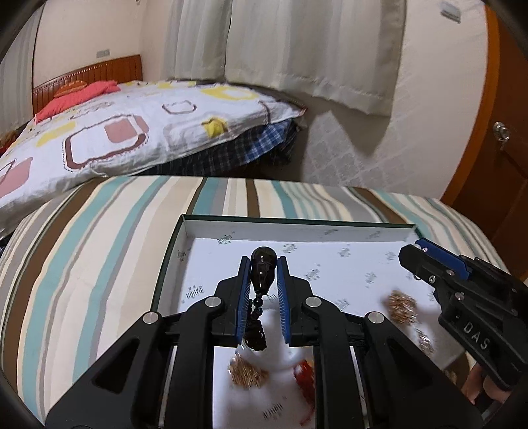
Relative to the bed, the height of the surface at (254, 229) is 1.6 centimetres.
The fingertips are 7.1 centimetres off the bed.
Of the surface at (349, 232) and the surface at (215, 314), the surface at (215, 314) is higher.
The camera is 18.2 centimetres above the bed.
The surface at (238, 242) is 0.0 centimetres above the bed.
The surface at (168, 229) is 0.0 centimetres above the bed.
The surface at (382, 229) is 1.9 centimetres above the bed.
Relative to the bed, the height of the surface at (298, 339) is 11.2 centimetres.
